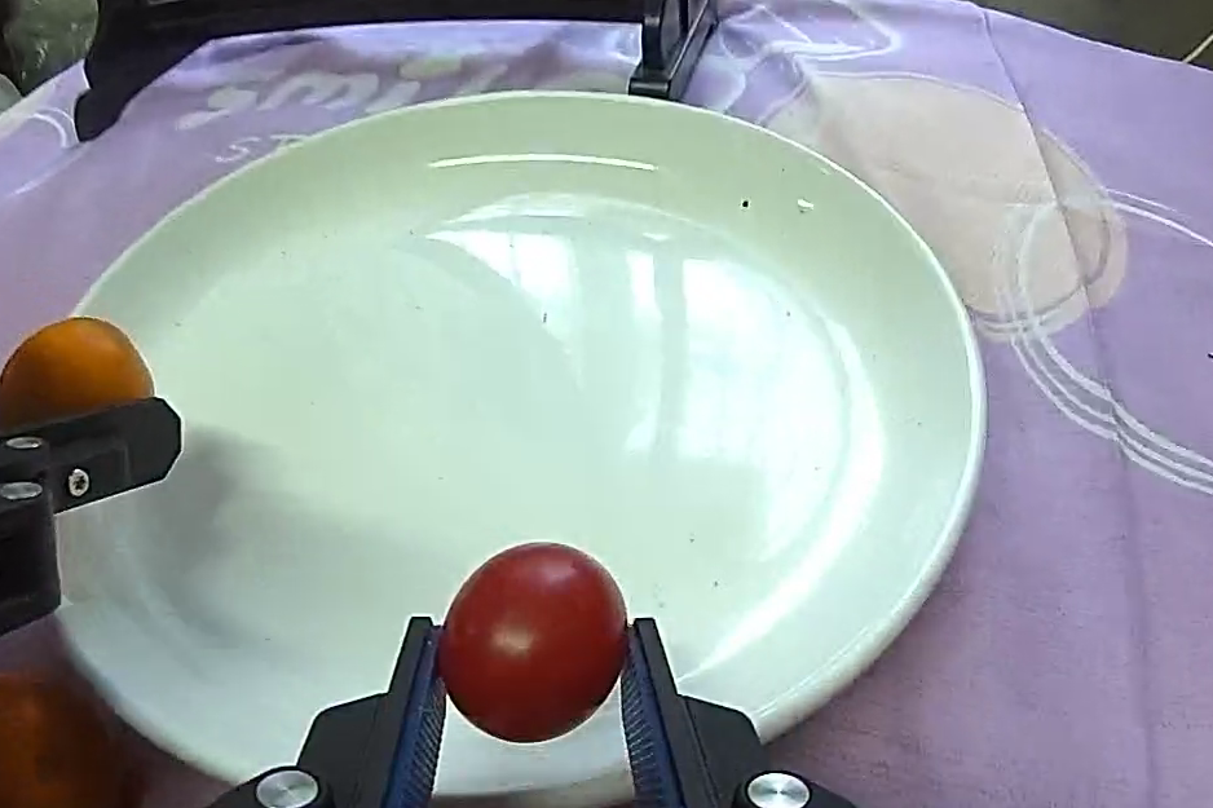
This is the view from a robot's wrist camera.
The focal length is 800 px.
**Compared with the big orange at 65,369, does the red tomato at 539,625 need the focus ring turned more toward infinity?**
no

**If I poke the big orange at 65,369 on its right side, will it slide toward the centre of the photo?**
no

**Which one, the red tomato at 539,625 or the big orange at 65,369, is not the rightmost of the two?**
the big orange

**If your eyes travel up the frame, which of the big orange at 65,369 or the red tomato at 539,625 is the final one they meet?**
the big orange

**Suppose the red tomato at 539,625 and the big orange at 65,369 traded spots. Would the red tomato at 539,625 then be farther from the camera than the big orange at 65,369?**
yes

